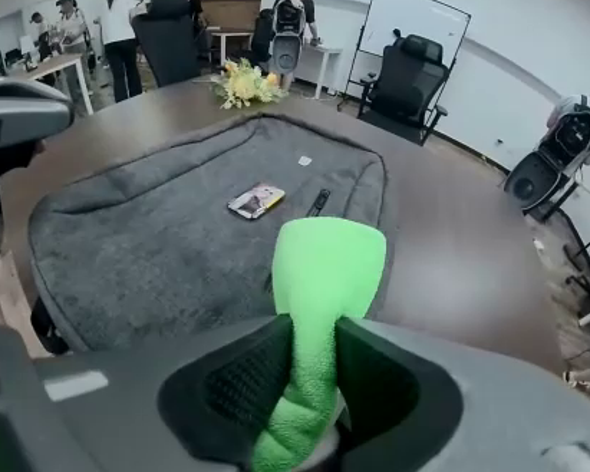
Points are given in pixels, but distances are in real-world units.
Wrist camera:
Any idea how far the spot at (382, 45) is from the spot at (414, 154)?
approximately 266 cm

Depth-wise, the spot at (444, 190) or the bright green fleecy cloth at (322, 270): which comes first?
the bright green fleecy cloth at (322, 270)

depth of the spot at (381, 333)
approximately 8 cm

